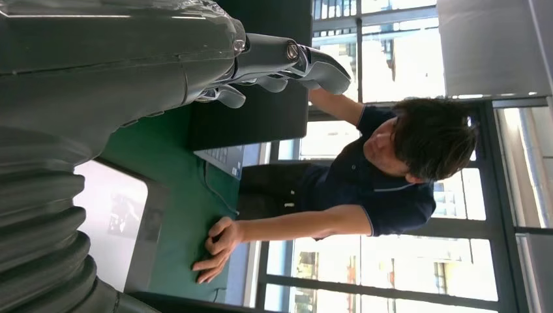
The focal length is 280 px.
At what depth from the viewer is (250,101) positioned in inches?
18.11

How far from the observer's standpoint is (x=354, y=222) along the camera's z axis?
0.729 meters
